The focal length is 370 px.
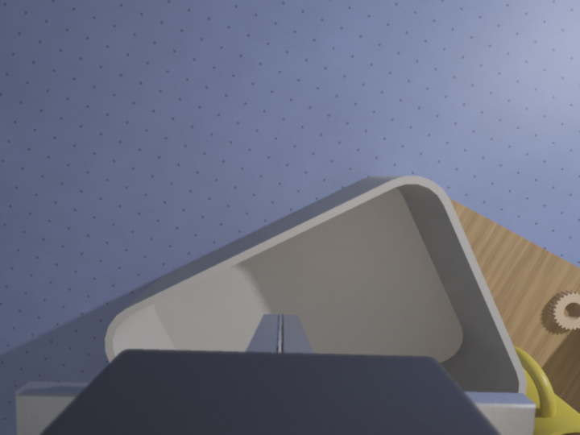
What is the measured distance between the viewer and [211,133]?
319 mm

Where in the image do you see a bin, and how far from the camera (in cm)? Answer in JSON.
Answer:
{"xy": [341, 287], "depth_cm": 33.4}

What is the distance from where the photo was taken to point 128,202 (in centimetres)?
32.4

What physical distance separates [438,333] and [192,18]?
348 millimetres

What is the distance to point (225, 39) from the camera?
31.0 centimetres

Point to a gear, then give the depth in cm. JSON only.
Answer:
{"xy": [560, 307], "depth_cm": 33.5}

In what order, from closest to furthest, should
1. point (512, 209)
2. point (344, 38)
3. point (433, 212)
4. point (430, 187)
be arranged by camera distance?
point (430, 187) < point (433, 212) < point (344, 38) < point (512, 209)

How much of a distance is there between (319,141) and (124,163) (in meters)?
0.17

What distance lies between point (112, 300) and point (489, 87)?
0.38 meters

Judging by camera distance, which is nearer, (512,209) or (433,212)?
(433,212)

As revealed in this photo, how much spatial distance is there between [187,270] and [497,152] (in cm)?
28.2

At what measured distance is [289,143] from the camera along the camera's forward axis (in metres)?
0.32

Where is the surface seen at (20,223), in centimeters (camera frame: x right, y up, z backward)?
(-23.5, -0.5, -32.4)

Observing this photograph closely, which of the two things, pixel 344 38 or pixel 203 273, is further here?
pixel 344 38

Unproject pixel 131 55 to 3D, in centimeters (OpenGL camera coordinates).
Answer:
(-13.2, 13.5, -31.0)

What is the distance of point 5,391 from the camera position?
0.34 meters

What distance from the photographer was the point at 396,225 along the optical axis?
1.077ft

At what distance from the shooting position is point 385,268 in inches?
13.09

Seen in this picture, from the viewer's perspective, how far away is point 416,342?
341 millimetres
